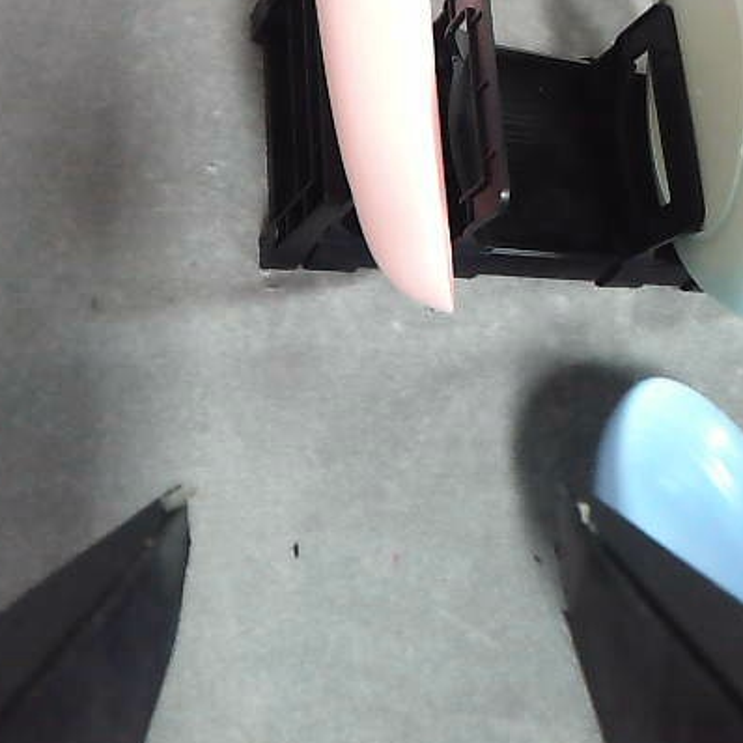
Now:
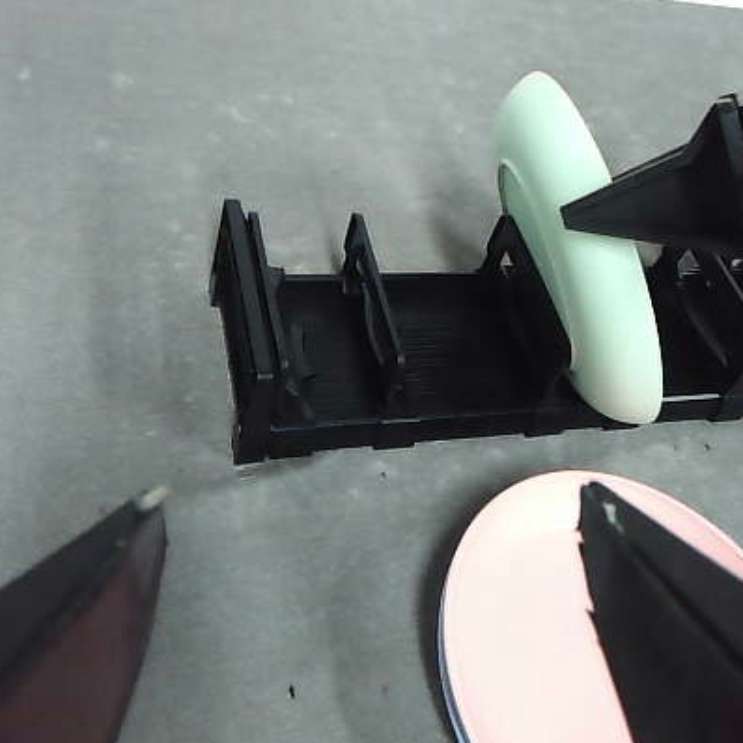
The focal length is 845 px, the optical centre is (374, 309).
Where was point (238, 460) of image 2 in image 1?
[265, 263]
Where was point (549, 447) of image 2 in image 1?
[619, 301]
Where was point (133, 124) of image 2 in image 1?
out of view
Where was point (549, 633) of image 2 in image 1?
hidden
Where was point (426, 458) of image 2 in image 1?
[482, 294]
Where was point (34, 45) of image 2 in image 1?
out of view
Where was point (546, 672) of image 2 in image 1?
hidden
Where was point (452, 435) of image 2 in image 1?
[518, 272]
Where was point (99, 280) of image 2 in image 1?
out of view
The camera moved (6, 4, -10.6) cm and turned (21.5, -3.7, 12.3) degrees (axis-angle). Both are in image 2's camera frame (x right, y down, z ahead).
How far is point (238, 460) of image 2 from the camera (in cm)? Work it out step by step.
In image 1: (265, 263)
Lens distortion: small
Without the rotation = (265, 263) rotated by (-21.5, 3.7, -12.3) degrees = (344, 607)
Shift in y = 607 - 460 = 147 px
Pixels from centre = 607 - 309 = 298 px
Depth = (focal length * move down - pixels from centre * move ahead) / shift = (845 * 4 - 298 * (-10.6)) / 147 = (3380 - (-3158.8)) / 147 = 6538.8 / 147 = 44.5 cm
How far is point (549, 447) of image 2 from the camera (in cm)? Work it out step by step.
In image 1: (619, 301)
Lens distortion: small
Without the rotation = (619, 301) rotated by (-21.5, 3.7, -12.3) degrees = (724, 569)
Shift in x = 724 - 549 = 175 px
Pixels from centre = 724 - 374 = 350 px
Depth = (focal length * move right - pixels from centre * move ahead) / shift = (845 * 6 - 350 * (-10.6)) / 175 = (5070 - (-3710)) / 175 = 8780 / 175 = 50.2 cm
